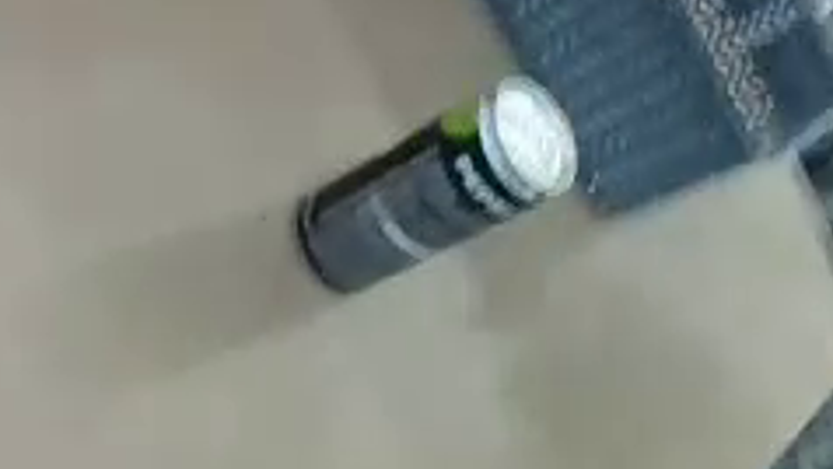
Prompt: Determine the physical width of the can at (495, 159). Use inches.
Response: about 2.1 inches

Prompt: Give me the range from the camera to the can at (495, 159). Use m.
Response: about 0.541 meters

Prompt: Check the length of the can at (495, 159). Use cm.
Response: about 14.2 centimeters

